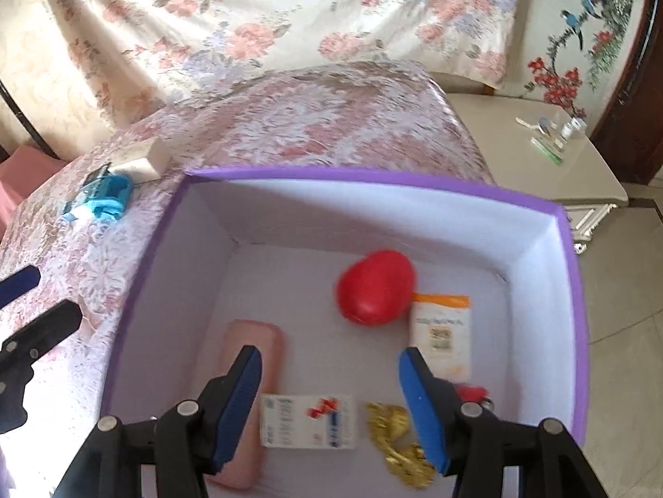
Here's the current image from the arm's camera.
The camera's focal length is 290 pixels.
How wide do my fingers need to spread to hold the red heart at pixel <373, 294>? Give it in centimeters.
Close to 6.7 cm.
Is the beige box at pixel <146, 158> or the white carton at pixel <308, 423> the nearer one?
The white carton, by the look of it.
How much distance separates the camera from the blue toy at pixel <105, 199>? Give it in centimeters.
Around 33.2 cm.
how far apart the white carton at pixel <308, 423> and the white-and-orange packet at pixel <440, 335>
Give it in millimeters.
Roughly 119 mm in a straight line.
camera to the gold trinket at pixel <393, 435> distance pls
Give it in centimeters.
About 19.6 cm.
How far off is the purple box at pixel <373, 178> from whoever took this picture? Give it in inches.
Estimated at 7.3 in.
